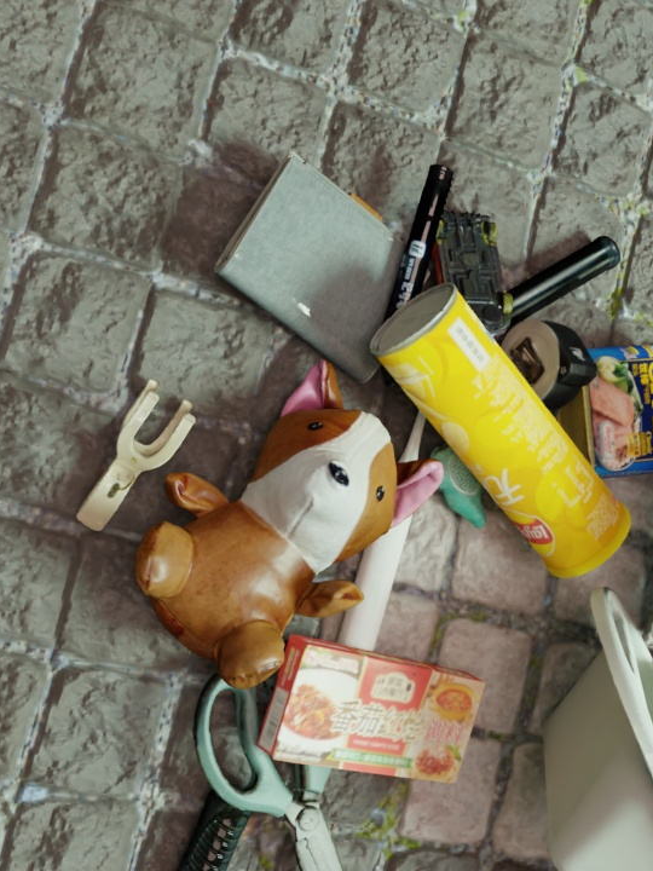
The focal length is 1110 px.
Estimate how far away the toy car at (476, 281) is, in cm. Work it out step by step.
Opposite edges: (468, 212), (493, 337)
Actual size across the view ≈ 9.0 cm
Size in the image = √((493 − 468)² + (337 − 212)²) = 127 px
Depth = focal length × actual size ÷ size in the image = 1110 × 9.0 ÷ 127 = 78.7 cm
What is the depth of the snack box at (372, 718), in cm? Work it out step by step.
Opposite edges: (273, 692), (470, 737)
Actual size across the view ≈ 13.5 cm
Size in the image = √((470 − 273)² + (737 − 692)²) = 202 px
Depth = focal length × actual size ÷ size in the image = 1110 × 13.5 ÷ 202 = 74.2 cm
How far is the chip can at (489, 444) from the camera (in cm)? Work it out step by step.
Opposite edges: (403, 307), (605, 561)
Actual size across the view ≈ 21.9 cm
Size in the image = √((605 − 403)² + (561 − 307)²) = 325 px
Depth = focal length × actual size ÷ size in the image = 1110 × 21.9 ÷ 325 = 74.8 cm
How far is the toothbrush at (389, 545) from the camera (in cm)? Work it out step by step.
Opposite edges: (422, 416), (354, 647)
Actual size across the view ≈ 16.8 cm
Size in the image = √((422 − 354)² + (647 − 416)²) = 241 px
Depth = focal length × actual size ÷ size in the image = 1110 × 16.8 ÷ 241 = 77.4 cm
